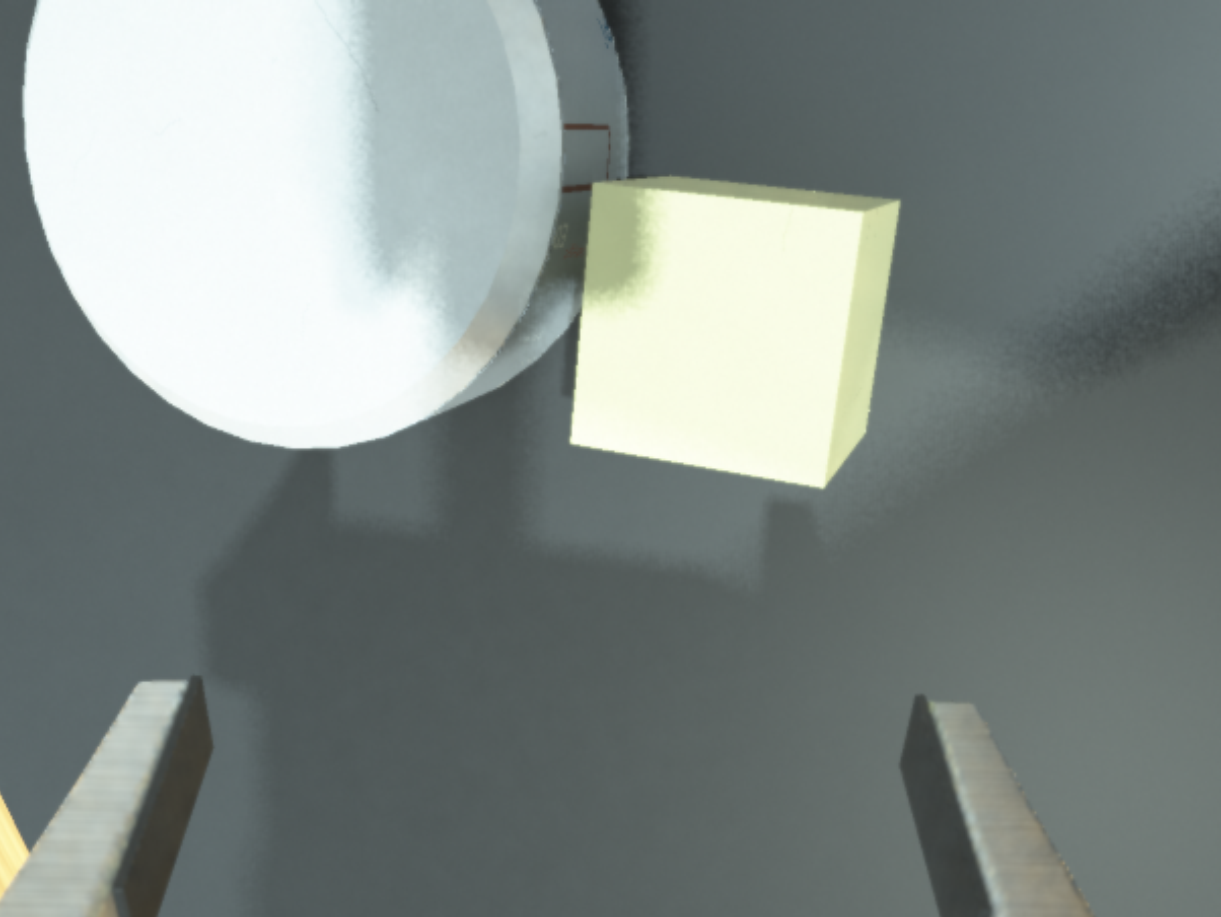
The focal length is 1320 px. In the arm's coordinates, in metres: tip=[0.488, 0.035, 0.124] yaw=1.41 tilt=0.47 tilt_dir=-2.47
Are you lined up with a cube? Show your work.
Cube: pixel (731, 323)
Going straight down, the gripper lands at: (756, 502)
Gap right in the picture ≈ 0.002 m
Gap up in the picture ≈ 0.032 m
Picture right, in the arm's axes = (cos(yaw), sin(yaw)) = (cos(1.41), sin(1.41)) = (0.160, 0.987)
Picture up, in the arm's axes = (-sin(yaw), cos(yaw)) = (-0.987, 0.160)
Move = gap right × picture right + gap up × picture up = 0.002 × (0.160, 0.987) + 0.032 × (-0.987, 0.160) = (-0.031, 0.007) m
Goal = tip + move = (0.488, 0.035) + (-0.031, 0.007) = (0.457, 0.042) m
Length of the move = √((-0.031)² + 0.007²) = 0.032 m
Lined up (within 0.02 m)? 0.032 ≥ 0.02, so no
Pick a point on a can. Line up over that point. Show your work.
Can: pixel (323, 195)
Going straight down, the gripper lands at: (756, 502)
Gap right in the picture ≈ -0.054 m
Gap up in the picture ≈ 0.044 m
Picture right, in the arm's axes = (cos(yaw), sin(yaw)) = (cos(1.41), sin(1.41)) = (0.160, 0.987)
Picture up, in the arm's axes = (-sin(yaw), cos(yaw)) = (-0.987, 0.160)
Move = gap right × picture right + gap up × picture up = -0.054 × (0.160, 0.987) + 0.044 × (-0.987, 0.160) = (-0.052, -0.046) m
Goal = tip + move = (0.488, 0.035) + (-0.052, -0.046) = (0.436, -0.011) m
Length of the move = √((-0.052)² + (-0.046)²) = 0.069 m
Already lined up (within 0.02 m)? 0.069 ≥ 0.02, so no
